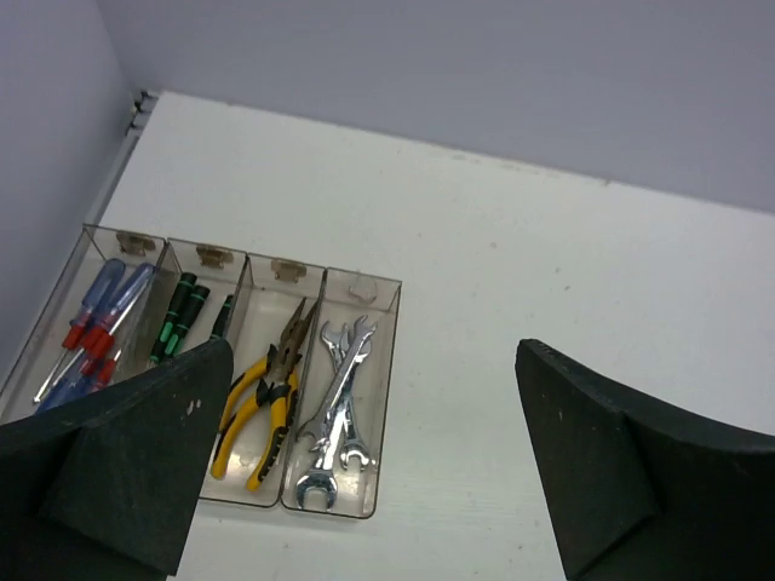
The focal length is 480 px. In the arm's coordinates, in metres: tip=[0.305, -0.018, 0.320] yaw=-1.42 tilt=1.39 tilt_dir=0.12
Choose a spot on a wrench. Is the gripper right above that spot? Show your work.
Wrench: at (319, 426)
Going straight down, the gripper lands at: (320, 485)
Offset right in the image ~ -0.004 m
Offset up in the image ~ 0.053 m
Image right, in the arm's axes = (cos(yaw), sin(yaw)) = (cos(-1.42), sin(-1.42)) = (0.150, -0.989)
Image up, in the arm's axes = (-sin(yaw), cos(yaw)) = (0.989, 0.150)
Move = offset right * image right + offset up * image up = -0.004 * (0.150, -0.989) + 0.053 * (0.989, 0.150) = (0.052, 0.012) m
Target = tip + move = (0.305, -0.018) + (0.052, 0.012) = (0.357, -0.006) m
Distance to move = sqrt(0.052**2 + 0.012**2) = 0.053 m
Lined up (within 0.02 m)? 0.053 >= 0.02, so no
